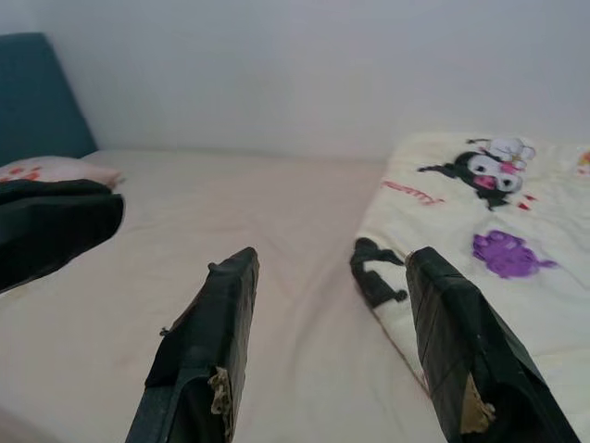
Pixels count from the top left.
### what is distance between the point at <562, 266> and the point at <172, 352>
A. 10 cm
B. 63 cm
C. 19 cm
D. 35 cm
B

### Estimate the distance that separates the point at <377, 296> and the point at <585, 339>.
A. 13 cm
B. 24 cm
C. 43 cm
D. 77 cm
B

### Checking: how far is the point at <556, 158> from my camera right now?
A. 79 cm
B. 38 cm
A

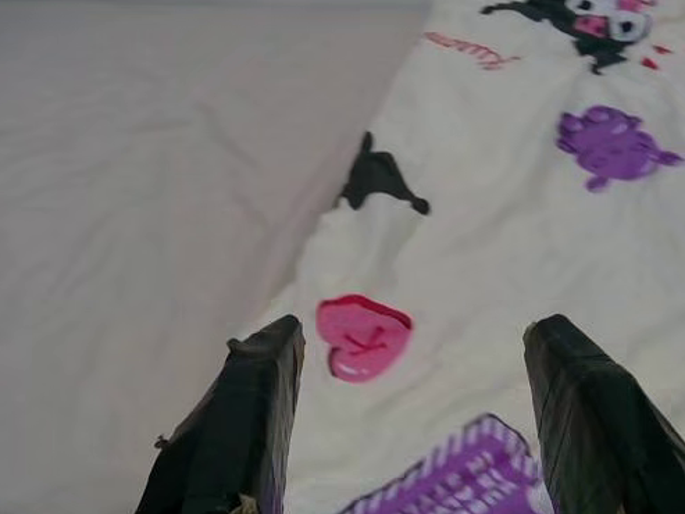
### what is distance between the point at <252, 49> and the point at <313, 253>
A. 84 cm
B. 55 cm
B

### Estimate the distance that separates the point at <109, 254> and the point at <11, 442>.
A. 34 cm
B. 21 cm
B

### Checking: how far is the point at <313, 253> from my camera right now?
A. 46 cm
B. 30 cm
A

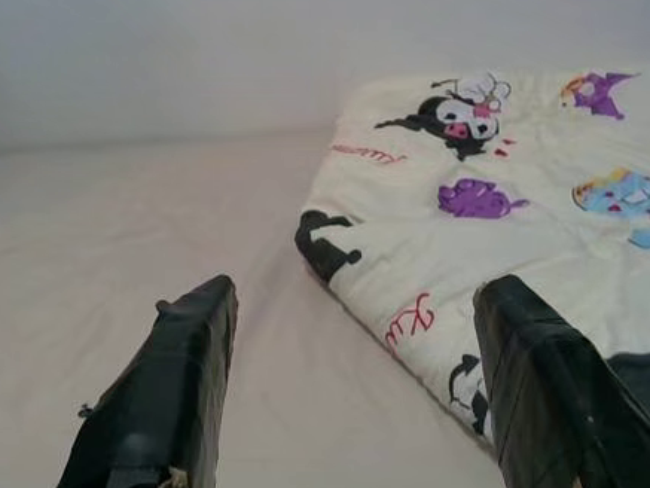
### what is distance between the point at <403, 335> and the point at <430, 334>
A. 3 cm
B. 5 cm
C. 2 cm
A

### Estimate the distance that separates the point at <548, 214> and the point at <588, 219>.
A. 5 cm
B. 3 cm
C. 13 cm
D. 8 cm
A

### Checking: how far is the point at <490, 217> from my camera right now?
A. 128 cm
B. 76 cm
B

